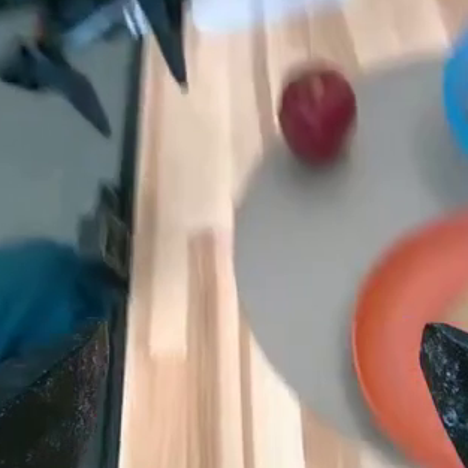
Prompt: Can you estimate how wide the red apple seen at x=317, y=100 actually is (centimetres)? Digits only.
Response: 6.4

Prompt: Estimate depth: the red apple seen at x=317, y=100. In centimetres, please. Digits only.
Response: 39.2

